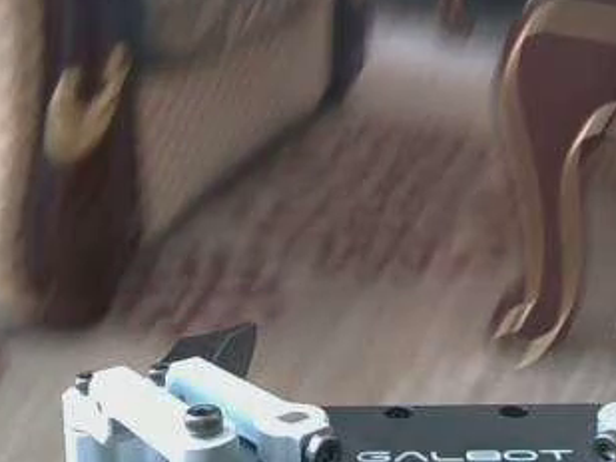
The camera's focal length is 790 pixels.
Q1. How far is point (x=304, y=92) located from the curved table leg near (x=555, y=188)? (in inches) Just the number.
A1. 27.2

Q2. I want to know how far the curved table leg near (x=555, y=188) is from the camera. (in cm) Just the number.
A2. 80.6

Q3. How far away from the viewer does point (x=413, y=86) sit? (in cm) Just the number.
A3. 175.6

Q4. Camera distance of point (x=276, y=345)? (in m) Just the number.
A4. 0.934

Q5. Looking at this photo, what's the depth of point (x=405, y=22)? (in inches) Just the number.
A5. 89.0

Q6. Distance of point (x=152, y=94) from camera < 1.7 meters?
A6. yes

